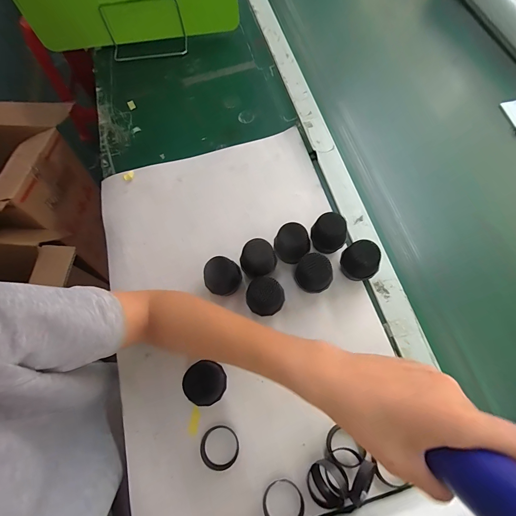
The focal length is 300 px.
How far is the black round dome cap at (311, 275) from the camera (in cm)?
39.0
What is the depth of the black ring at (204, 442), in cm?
34.4
